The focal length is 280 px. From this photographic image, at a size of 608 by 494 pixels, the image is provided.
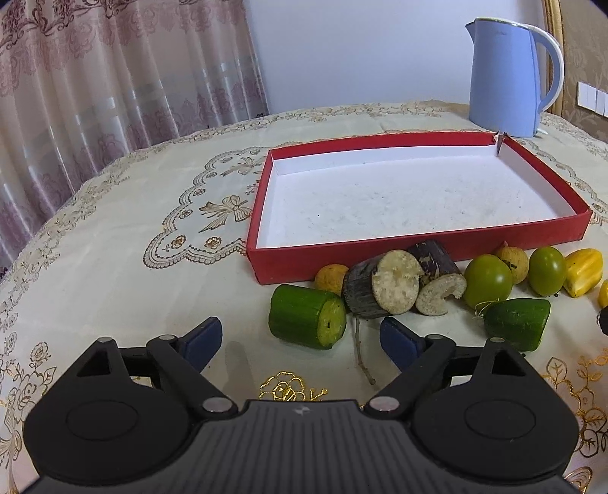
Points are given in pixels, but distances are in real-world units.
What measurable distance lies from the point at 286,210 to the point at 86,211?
386 millimetres

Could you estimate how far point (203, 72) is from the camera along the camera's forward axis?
94.9 cm

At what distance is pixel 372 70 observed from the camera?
991 millimetres

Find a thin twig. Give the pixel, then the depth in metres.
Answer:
(360, 361), 0.146 metres

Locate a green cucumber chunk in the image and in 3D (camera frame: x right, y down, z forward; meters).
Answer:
(308, 317), at (0.003, 0.034, 0.144)

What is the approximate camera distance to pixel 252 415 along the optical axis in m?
0.06

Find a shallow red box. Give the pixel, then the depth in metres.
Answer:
(405, 196), 0.260 metres

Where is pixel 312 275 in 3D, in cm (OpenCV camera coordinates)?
(0.7, 1.6, 19.5)

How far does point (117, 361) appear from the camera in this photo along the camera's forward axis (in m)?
0.07

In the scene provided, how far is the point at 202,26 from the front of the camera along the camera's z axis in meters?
0.85

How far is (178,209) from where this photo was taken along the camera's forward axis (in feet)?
1.05

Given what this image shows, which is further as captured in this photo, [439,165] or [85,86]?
[85,86]

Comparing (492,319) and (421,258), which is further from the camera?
(421,258)

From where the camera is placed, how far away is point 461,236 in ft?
0.55

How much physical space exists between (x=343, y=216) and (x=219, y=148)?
337mm

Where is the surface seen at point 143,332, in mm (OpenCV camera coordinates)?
(-118, 59, 182)

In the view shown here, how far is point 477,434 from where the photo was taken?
42mm

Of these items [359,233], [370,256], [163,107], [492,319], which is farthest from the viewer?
[163,107]

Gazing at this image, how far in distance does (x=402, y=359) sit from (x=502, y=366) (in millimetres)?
46

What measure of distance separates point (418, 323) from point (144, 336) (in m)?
0.19
